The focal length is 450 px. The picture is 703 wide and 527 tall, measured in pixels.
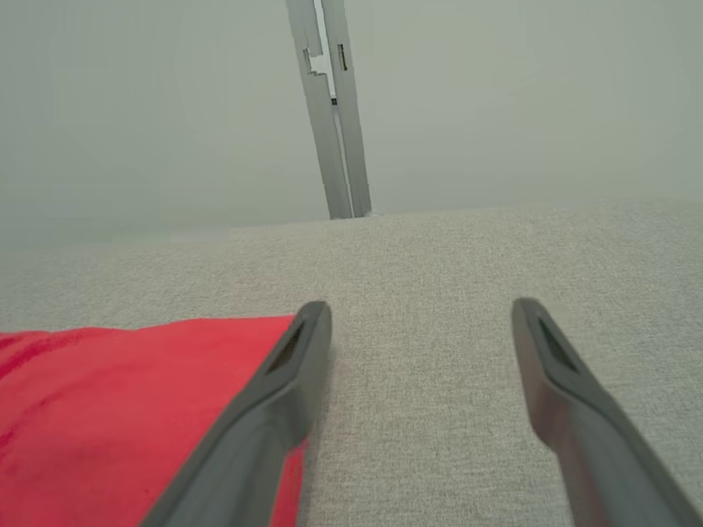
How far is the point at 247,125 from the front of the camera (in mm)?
727

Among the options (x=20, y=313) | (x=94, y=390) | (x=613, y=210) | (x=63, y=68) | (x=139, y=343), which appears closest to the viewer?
(x=94, y=390)

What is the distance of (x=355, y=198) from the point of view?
779mm

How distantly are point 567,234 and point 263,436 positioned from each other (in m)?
0.368

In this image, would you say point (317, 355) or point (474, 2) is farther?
point (474, 2)

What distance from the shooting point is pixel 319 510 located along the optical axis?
0.646 ft

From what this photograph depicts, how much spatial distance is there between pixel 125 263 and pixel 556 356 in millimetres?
428

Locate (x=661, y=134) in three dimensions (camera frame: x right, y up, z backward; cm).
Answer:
(48.4, 20.4, -65.5)

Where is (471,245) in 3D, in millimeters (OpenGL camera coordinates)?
(103, 15, -377)

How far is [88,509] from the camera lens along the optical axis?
18.8 centimetres

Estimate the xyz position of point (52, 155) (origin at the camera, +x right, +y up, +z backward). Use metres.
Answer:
(-0.487, 0.176, -0.789)

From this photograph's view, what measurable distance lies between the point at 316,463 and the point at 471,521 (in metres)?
0.077

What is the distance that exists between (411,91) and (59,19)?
51.2cm

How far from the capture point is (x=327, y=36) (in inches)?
25.79

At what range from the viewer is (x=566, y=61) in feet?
2.053

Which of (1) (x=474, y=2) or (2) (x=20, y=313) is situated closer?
(2) (x=20, y=313)

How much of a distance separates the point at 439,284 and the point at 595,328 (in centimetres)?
11.0

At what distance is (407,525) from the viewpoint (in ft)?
0.607

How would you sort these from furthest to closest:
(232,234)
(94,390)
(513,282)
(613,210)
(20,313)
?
(232,234), (613,210), (20,313), (513,282), (94,390)

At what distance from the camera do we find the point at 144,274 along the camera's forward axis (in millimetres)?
406

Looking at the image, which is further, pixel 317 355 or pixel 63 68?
pixel 63 68

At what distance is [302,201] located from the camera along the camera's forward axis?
78.2 cm

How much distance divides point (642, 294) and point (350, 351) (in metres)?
0.204
